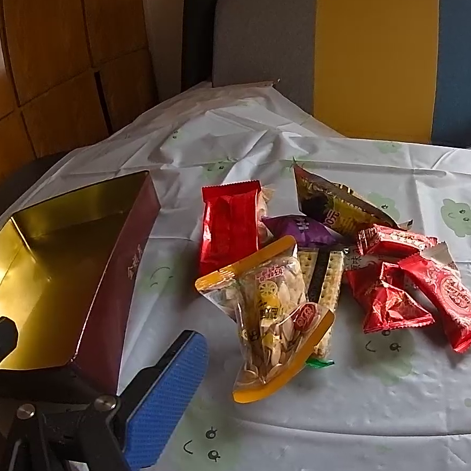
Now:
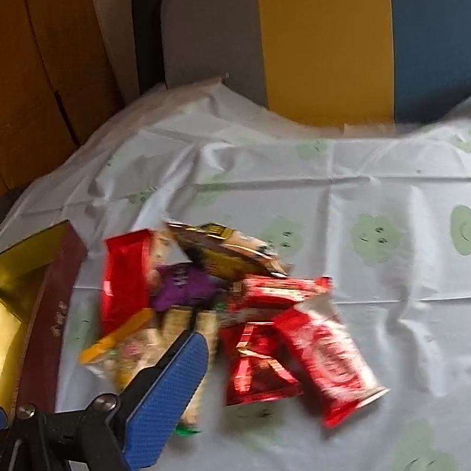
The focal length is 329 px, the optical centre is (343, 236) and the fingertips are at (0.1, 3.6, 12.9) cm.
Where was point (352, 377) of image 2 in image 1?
out of view
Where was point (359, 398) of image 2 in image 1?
out of view
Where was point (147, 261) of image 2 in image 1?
[255, 210]
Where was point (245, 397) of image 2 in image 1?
[385, 325]
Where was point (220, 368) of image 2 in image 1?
[344, 307]
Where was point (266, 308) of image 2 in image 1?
[387, 255]
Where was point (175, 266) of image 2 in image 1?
[286, 216]
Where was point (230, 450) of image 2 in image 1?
[362, 383]
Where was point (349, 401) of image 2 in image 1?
out of view
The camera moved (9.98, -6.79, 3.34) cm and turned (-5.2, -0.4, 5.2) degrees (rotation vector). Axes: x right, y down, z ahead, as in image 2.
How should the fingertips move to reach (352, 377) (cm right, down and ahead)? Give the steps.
In image 1: out of view, so can't triangulate
Depth by eye ≈ 20.5 cm
Right of the camera ≈ 0.6 cm
Down from the camera ≈ 9.3 cm
Offset = (right, down, depth) - fingertips = (0.6, 9.3, 20.5) - (0.1, 3.6, 12.9) = (0.5, 5.7, 7.6) cm
Would the fingertips close on that exact spot? no
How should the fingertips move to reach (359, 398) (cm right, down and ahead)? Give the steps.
In image 1: out of view, so can't triangulate
Depth by eye ≈ 19.6 cm
Right of the camera ≈ 1.0 cm
Down from the camera ≈ 10.5 cm
Offset = (right, down, depth) - fingertips = (1.0, 10.5, 19.6) - (0.1, 3.6, 12.9) = (0.9, 6.9, 6.7) cm
Would the fingertips close on that exact spot? no
